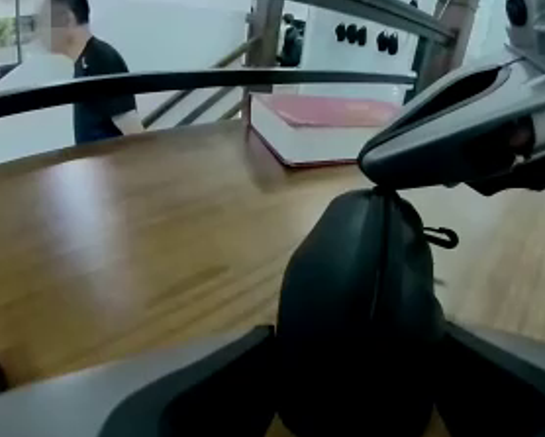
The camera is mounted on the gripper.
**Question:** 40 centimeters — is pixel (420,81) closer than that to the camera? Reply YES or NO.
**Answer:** NO.

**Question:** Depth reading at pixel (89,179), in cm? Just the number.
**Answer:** 28.8

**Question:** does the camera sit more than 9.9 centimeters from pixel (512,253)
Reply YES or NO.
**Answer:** YES.

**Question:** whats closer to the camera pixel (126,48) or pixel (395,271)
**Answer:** pixel (395,271)

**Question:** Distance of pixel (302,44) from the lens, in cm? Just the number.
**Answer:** 359.8

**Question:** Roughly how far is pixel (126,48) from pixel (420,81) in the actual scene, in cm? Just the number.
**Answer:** 172.1

